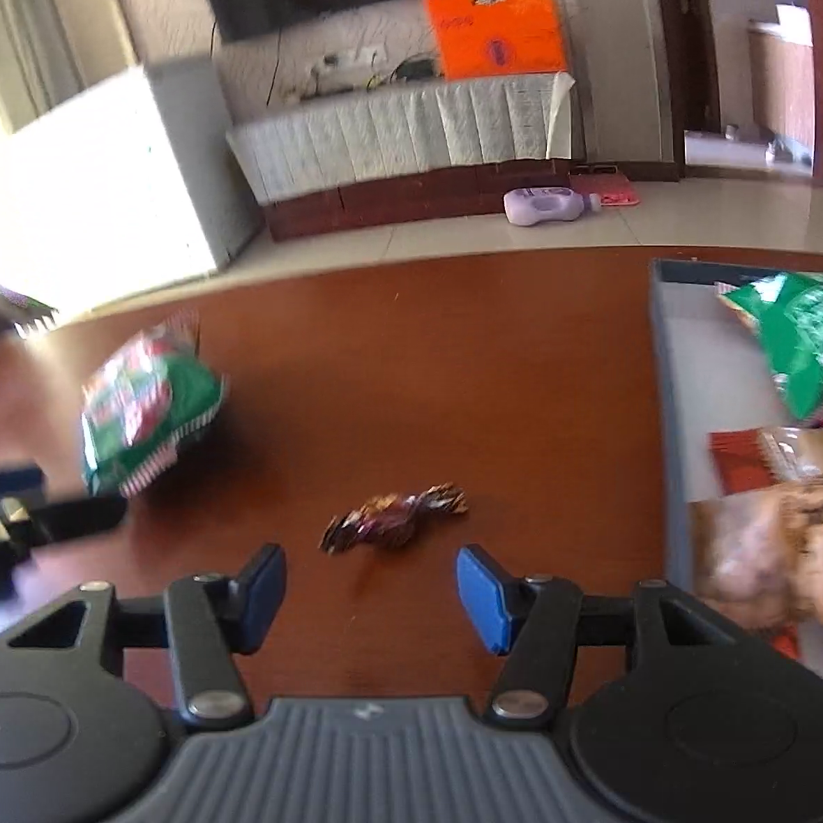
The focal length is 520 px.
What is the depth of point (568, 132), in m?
1.405
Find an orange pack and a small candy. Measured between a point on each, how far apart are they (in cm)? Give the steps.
Orange pack: pixel (503, 35), depth ≈ 124.8 cm
Small candy: pixel (383, 521), depth ≈ 21.2 cm
Difference across the image ≈ 136.5 cm
Depth difference = 124.8 − 21.2 = 103.6 cm
Total distance = √(difference across the image² + depth difference²) = √(136.5² + 103.6²) = 171.4 cm
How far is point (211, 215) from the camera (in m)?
1.791
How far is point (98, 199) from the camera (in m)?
1.679
